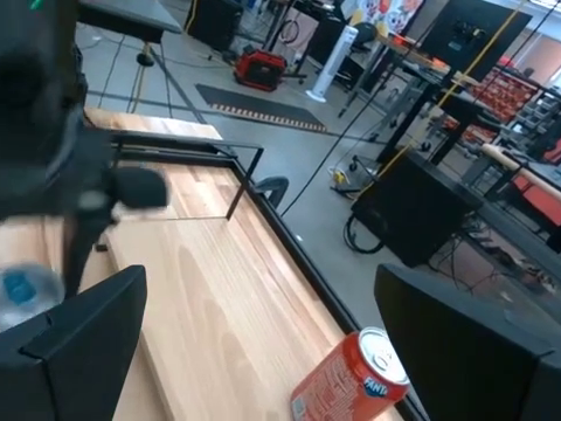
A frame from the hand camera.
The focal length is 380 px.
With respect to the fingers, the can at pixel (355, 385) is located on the right.
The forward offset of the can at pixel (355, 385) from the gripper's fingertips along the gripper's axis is 150 mm.
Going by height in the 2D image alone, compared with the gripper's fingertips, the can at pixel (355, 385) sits lower.
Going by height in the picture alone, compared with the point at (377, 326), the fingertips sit higher.
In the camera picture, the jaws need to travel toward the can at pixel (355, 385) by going down.
